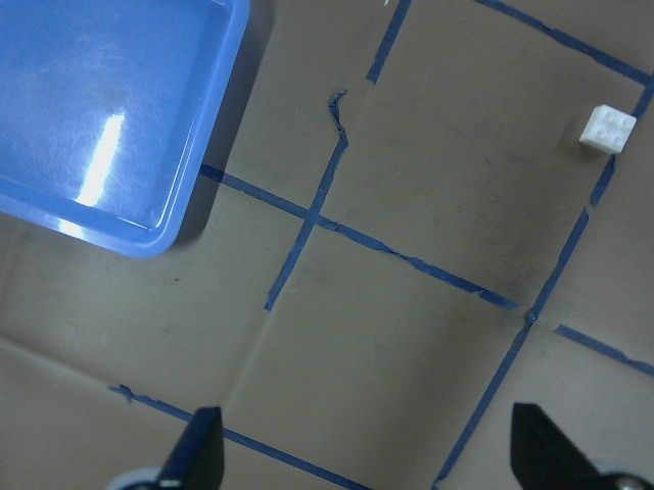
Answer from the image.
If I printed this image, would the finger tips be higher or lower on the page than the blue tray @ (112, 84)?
lower
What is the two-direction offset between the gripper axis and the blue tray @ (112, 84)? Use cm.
left 21.0 and up 17.9
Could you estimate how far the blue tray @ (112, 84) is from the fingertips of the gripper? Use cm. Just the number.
39.8
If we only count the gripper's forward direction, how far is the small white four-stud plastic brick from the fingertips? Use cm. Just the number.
26.8
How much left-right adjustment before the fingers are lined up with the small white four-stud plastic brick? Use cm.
right 23.4
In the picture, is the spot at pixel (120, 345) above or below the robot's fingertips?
above
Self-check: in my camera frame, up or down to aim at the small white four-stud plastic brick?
up
